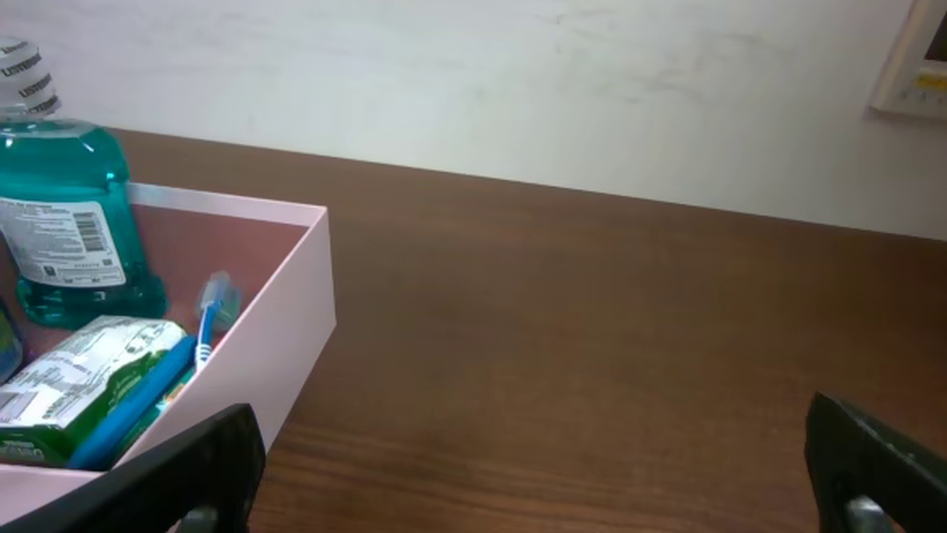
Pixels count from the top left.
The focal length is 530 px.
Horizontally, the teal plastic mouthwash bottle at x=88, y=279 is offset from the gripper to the left.
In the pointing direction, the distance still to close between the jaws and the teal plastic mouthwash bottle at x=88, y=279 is 200 millimeters.
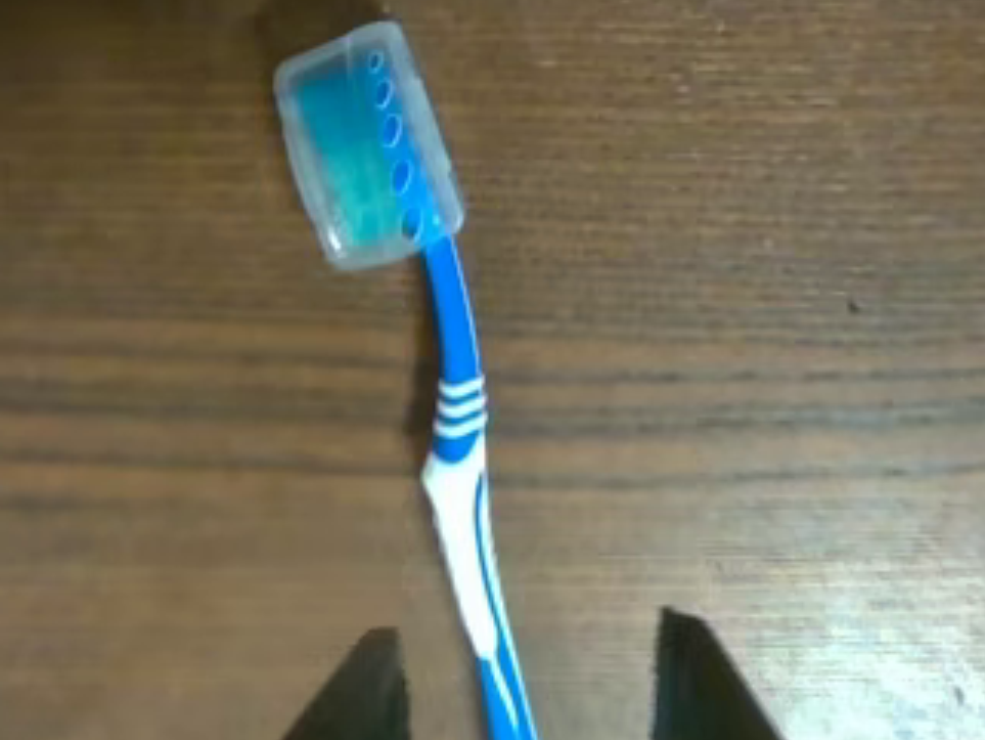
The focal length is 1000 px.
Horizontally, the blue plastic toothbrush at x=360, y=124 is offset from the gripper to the left.
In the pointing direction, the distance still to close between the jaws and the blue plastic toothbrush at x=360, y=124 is 83 millimeters.
